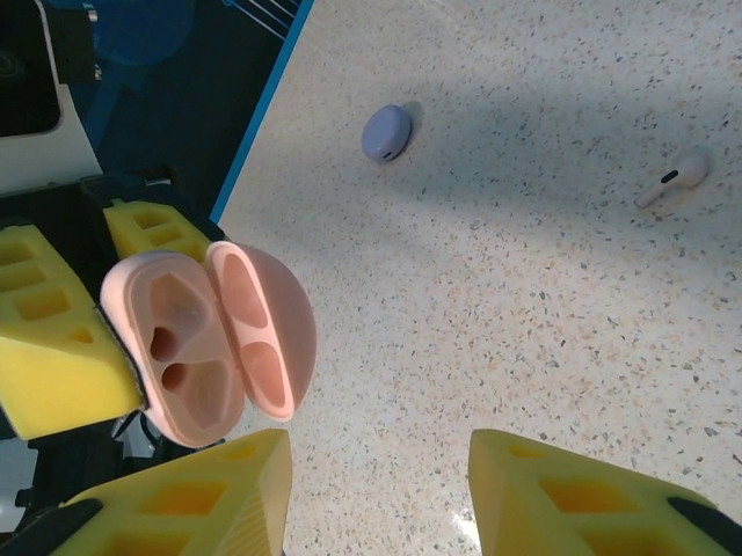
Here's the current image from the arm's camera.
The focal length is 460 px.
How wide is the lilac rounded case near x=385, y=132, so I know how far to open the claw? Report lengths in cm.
5.2 cm
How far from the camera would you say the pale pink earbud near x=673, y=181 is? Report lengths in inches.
8.1 in
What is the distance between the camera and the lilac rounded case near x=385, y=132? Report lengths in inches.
14.8 in
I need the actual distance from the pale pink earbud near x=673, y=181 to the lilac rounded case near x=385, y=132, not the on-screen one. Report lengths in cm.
22.6 cm
